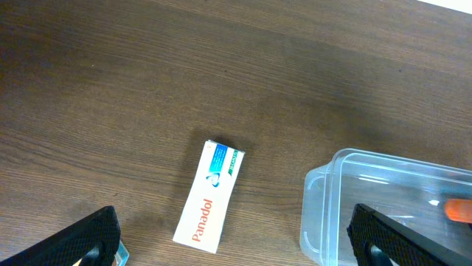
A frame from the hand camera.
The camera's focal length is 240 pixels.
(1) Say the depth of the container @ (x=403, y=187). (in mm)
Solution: Depth: 349 mm.
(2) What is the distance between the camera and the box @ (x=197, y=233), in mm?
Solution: 270 mm or so.
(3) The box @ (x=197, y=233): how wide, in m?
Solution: I'd say 0.047 m.
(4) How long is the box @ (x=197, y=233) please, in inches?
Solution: Estimated 4.7 in.
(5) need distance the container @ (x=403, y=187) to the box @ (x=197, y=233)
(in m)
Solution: Roughly 0.303 m in a straight line.
